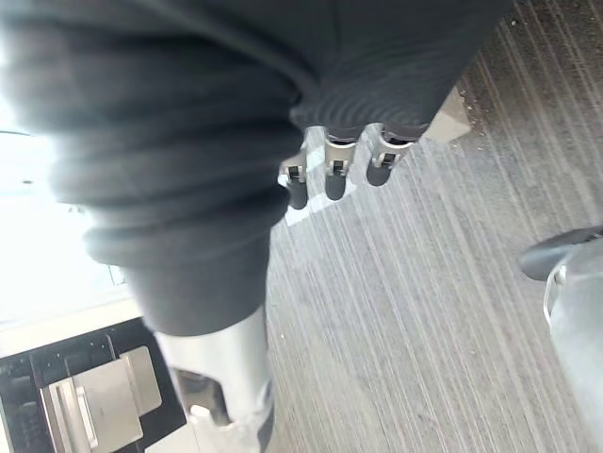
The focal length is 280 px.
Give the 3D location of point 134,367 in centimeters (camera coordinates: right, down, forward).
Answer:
(-58.5, 47.3, 104.8)

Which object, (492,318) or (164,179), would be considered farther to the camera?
(492,318)

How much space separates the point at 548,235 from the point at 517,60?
0.273 m

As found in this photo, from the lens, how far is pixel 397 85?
0.077 m

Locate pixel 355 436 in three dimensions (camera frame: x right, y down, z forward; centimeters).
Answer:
(18.2, 58.0, 83.8)

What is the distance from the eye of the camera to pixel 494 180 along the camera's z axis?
1.577 ft

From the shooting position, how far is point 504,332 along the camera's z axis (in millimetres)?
505

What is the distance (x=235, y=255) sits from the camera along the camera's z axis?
0.182ft

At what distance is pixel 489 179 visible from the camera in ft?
1.591

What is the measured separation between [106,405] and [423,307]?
41.94 inches

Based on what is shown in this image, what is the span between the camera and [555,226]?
43.5 cm

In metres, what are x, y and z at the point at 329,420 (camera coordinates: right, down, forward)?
(0.114, 0.581, 0.913)

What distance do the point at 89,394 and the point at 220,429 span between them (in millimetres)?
1195

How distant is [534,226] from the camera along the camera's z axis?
1.486 feet

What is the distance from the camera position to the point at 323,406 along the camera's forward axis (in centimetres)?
92.2

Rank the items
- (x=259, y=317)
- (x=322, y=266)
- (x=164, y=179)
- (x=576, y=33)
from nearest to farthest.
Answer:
1. (x=164, y=179)
2. (x=259, y=317)
3. (x=576, y=33)
4. (x=322, y=266)

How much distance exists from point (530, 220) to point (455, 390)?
0.368m

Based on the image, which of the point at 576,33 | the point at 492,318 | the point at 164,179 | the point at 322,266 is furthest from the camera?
the point at 322,266

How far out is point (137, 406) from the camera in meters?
1.018

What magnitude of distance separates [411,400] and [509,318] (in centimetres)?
31.2

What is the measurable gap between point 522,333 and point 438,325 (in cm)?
14.0

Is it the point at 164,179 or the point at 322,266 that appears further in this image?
the point at 322,266

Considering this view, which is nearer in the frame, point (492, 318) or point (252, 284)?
point (252, 284)
